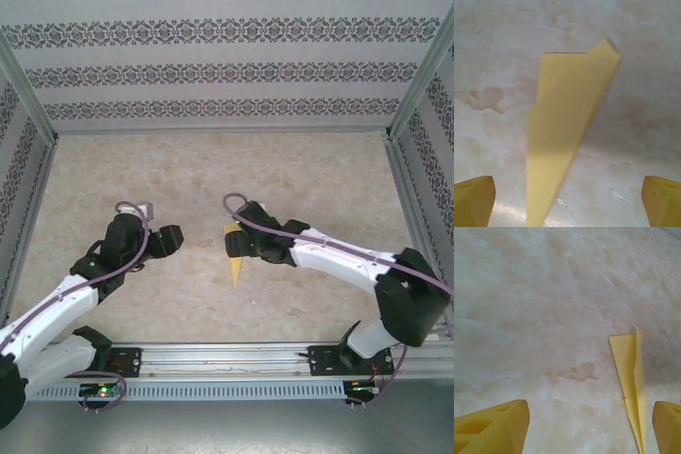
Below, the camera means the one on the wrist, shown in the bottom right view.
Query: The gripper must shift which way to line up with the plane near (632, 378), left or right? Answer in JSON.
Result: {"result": "right"}
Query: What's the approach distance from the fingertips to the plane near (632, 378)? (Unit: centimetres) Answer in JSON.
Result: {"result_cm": 17.9}
